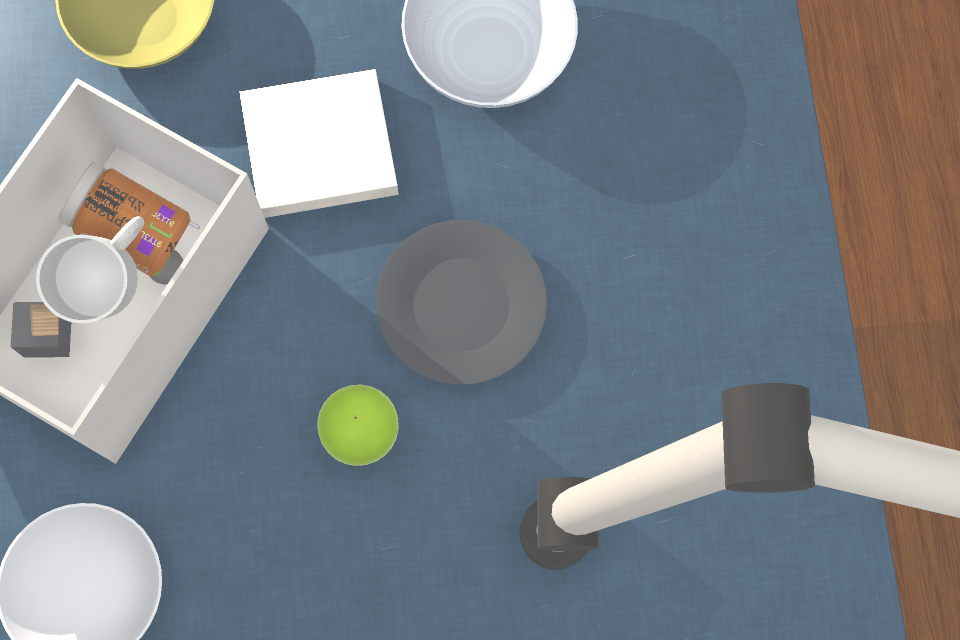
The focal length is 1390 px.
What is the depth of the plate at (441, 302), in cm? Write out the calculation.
Physical span: about 18.2 cm
Edges: (376, 302), (546, 302)
Span in pixels = 546 - 376 = 170 px
Distance = focal length * physical span / span in pixels = 1390 * 18.2 / 170 = 148.8 cm
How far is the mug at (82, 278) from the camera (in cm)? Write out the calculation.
Physical span: about 9.2 cm
Edges: (38, 291), (134, 263)
Span in pixels = sqrt((134 - 38)^2 + (291 - 263)^2) = 100 px
Distance = focal length * physical span / span in pixels = 1390 * 9.2 / 100 = 127.9 cm
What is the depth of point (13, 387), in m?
1.47
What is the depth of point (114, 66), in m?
1.52
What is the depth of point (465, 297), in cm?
150.8
